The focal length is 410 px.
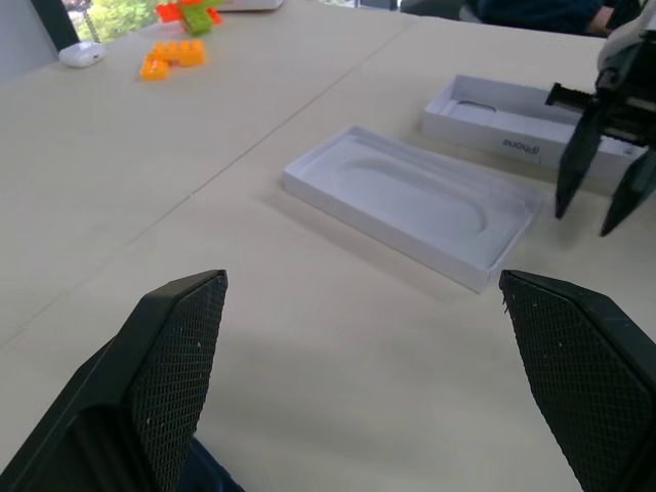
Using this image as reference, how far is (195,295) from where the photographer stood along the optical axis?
8.1 centimetres

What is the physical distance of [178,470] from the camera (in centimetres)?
7.0

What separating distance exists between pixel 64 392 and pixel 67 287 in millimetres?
232

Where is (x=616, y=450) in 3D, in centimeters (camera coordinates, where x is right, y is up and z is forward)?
(4.5, -3.1, 6.2)

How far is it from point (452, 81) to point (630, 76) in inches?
7.27

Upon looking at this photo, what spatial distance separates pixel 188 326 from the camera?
0.253 ft

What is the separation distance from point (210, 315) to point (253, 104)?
0.367 m

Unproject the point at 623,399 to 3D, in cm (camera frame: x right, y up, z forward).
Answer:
(4.5, -2.3, 6.1)

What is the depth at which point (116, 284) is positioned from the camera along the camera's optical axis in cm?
25.4

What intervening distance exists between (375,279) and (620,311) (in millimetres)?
180

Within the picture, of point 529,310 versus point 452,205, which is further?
point 452,205

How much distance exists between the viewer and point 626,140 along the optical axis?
0.819ft

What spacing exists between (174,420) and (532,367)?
7.3cm

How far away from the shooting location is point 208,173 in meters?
0.332

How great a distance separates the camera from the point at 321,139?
0.361 meters

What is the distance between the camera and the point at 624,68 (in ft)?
0.733

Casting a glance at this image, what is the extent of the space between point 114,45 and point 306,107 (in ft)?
1.106

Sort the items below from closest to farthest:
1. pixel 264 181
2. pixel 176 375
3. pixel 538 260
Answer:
pixel 176 375 < pixel 538 260 < pixel 264 181

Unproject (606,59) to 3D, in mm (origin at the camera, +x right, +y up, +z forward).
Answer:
(165, 114, 239)

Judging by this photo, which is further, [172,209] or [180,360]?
[172,209]

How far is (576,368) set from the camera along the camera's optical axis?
0.072 meters

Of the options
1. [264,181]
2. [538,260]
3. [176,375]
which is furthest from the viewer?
[264,181]
